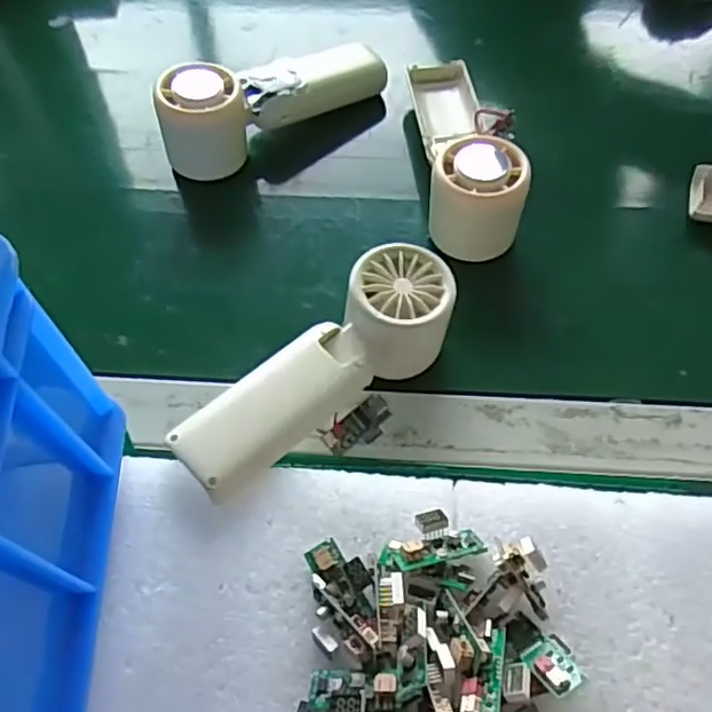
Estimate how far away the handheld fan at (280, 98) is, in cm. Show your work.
Edge pixels: (155, 113), (387, 84)
True span ≈ 16.0 cm
Span in the image = √((387 − 155)² + (113 − 84)²) = 234 px
Focal length ≈ 670 px
Depth = focal length × true span / span in the image = 670 × 16.0 / 234 = 45.8 cm
